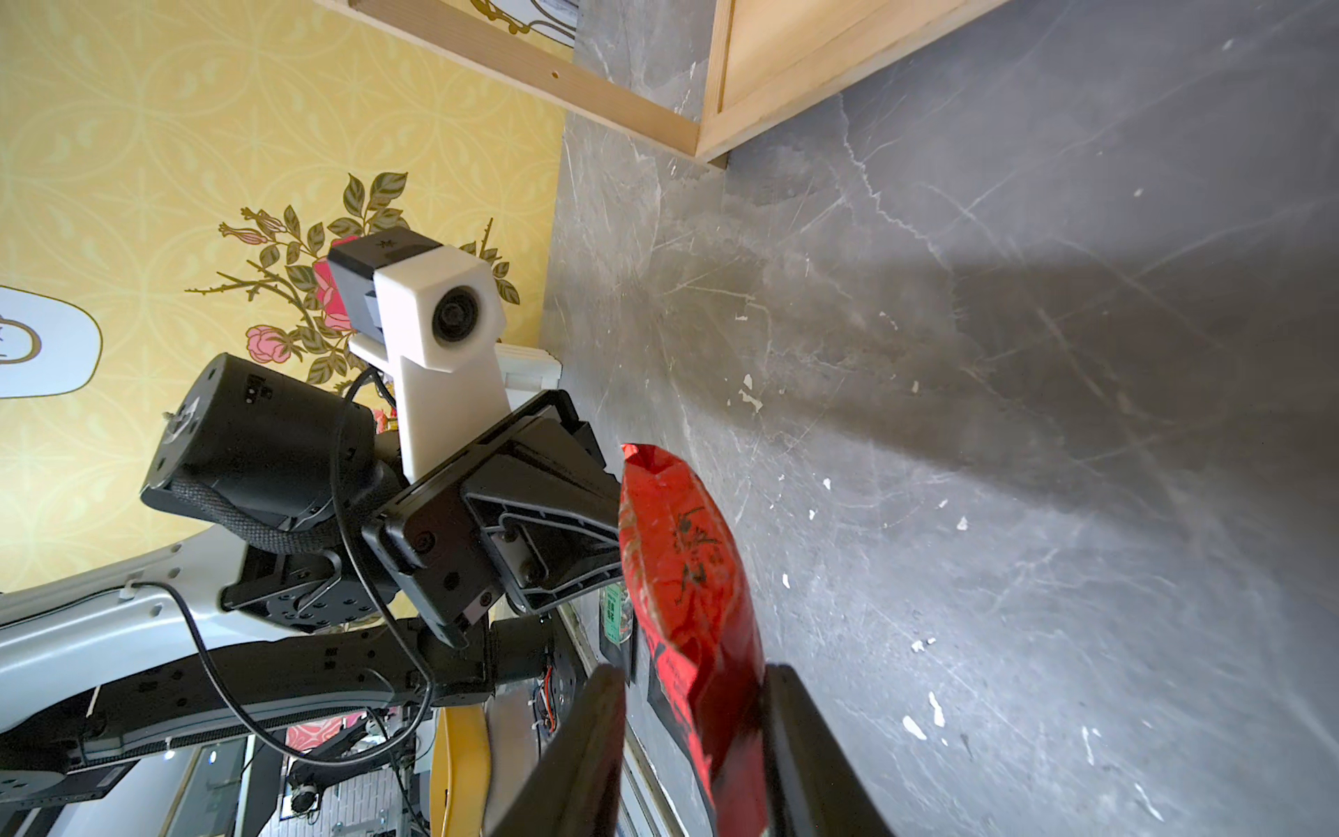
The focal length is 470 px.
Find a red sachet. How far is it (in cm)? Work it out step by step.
Position in the image: (685, 579)
Endpoints: (650, 653), (755, 620)
Size in the image = √((755 - 650)² + (653 - 620)²) = 110 px
Physical size ≈ 2.1 cm
Depth = focal length × physical size / size in the image = 470 × 2.1 / 110 = 9.0 cm
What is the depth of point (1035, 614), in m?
0.16
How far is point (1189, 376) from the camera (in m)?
0.13
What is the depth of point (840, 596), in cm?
22.1
